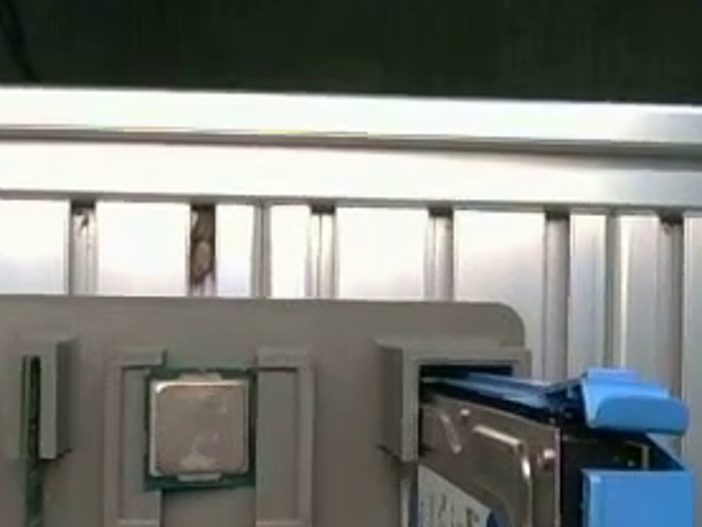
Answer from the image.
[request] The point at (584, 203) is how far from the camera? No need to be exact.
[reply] About 35 centimetres.
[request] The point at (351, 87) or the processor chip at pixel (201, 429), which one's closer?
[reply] The processor chip at pixel (201, 429).
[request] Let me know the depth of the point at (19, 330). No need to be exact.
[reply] About 32 centimetres.
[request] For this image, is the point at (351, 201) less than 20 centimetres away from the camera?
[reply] No.
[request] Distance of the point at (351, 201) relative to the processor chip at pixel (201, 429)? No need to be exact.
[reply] About 9 centimetres.
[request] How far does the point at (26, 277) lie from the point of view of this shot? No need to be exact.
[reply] About 32 centimetres.
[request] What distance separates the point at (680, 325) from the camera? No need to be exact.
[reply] About 35 centimetres.
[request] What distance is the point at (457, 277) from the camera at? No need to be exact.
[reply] About 34 centimetres.
